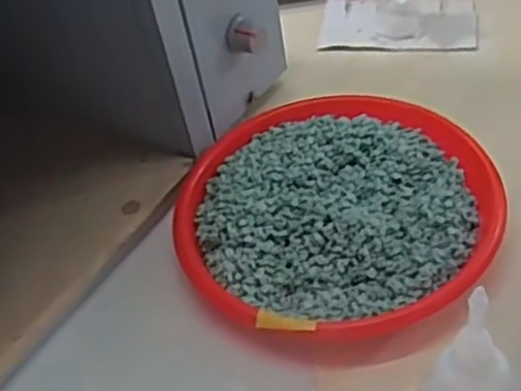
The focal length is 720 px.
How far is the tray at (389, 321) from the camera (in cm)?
41.3
